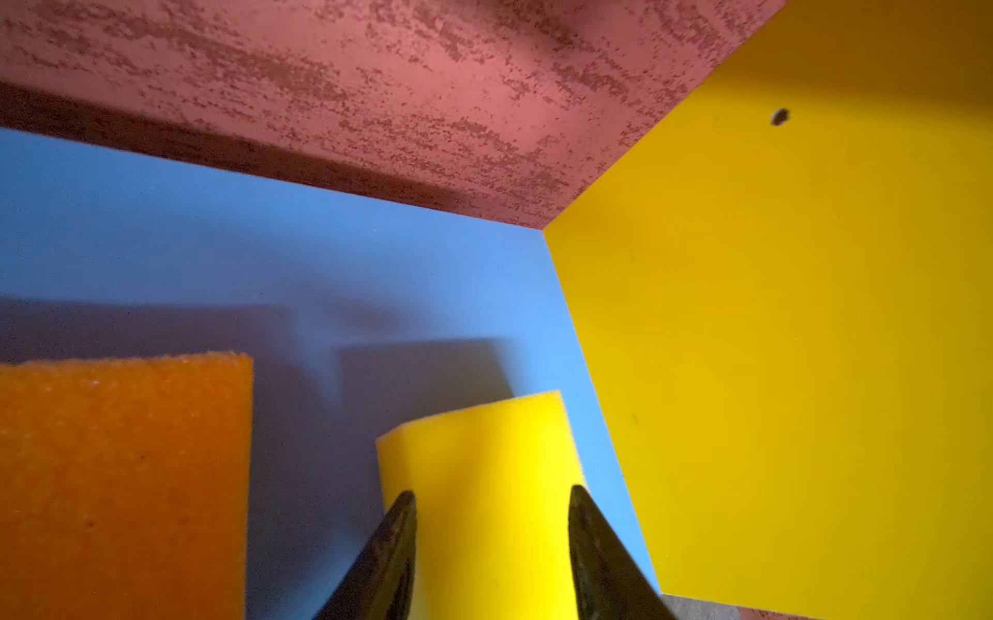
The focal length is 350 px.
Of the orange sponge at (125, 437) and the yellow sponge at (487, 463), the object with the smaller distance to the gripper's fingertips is the yellow sponge.
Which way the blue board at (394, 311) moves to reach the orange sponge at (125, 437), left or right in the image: left.
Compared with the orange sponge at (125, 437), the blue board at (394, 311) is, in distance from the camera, farther.
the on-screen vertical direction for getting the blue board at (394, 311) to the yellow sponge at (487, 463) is down
